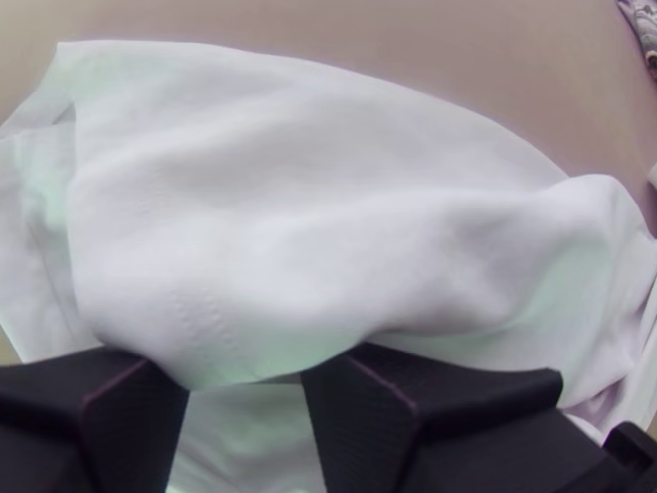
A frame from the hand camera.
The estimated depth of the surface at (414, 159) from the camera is 13.6 cm.
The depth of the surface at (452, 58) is 16.7 cm.
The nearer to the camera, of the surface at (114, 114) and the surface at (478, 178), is the surface at (114, 114).
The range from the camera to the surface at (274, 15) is 14.8 cm.
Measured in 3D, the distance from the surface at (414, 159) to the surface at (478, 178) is 3.2 cm.
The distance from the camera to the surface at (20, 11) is 11.7 cm.
